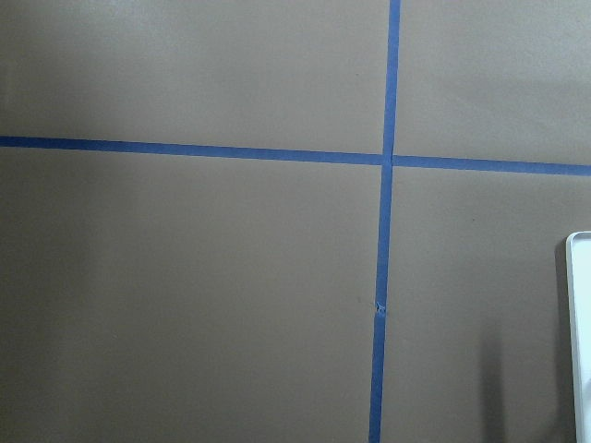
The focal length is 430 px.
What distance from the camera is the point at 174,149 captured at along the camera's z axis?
39.6 cm

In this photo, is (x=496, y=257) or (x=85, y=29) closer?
(x=496, y=257)

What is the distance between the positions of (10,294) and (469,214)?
0.421 metres

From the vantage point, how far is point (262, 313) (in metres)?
0.382

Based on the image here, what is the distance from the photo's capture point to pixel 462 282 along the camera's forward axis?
0.379 metres

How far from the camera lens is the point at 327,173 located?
389 mm

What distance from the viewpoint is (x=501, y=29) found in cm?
39.2

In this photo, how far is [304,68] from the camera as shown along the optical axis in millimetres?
397

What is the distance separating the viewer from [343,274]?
0.383 meters

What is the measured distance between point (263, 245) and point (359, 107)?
15.3 centimetres

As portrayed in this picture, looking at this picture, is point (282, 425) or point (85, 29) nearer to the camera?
point (282, 425)

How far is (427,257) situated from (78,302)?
1.036ft

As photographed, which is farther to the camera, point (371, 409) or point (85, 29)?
point (85, 29)

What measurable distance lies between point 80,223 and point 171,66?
0.168 metres

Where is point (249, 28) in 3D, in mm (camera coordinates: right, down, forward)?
(-43, -183, 401)

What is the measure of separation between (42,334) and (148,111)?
0.225 metres

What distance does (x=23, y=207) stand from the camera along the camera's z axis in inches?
15.57

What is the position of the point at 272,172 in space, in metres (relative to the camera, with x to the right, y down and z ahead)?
(-0.021, -0.047, 0.391)

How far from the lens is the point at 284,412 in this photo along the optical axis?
37.6 centimetres

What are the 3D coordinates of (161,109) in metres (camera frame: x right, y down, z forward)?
(-0.125, -0.106, 0.399)

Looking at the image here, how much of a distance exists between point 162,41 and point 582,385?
486mm
